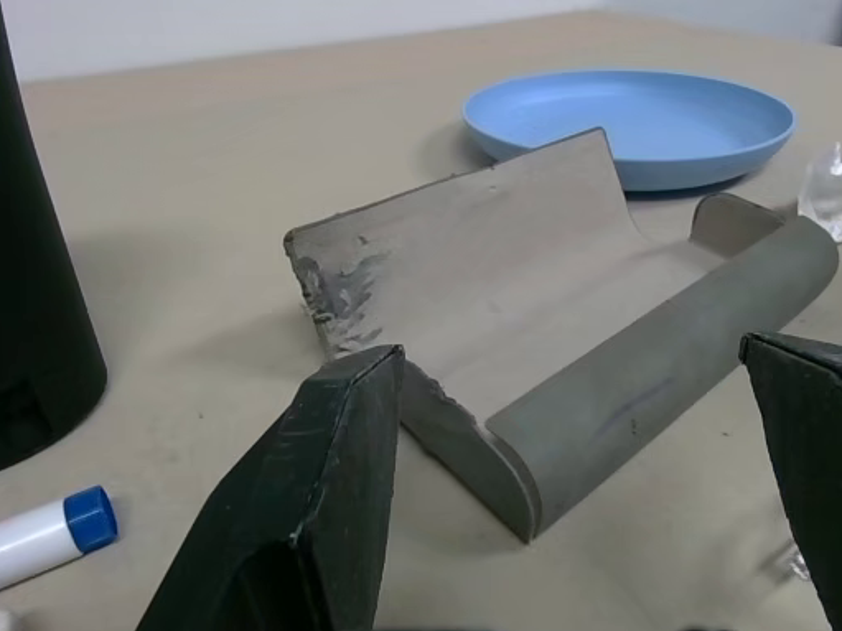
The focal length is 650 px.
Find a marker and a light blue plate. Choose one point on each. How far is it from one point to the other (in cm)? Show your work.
Marker: at (60, 532), depth ≈ 14.0 cm
Light blue plate: at (682, 130), depth ≈ 39.0 cm
Gap across the image ≈ 25.6 cm
Depth gap = 39.0 − 14.0 = 25.0 cm
Distance = √(gap across the image² + depth gap²) = √(25.6² + 25.0²) = 35.8 cm
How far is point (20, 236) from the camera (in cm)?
15.1
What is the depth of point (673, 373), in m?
0.163
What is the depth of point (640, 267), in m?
0.249
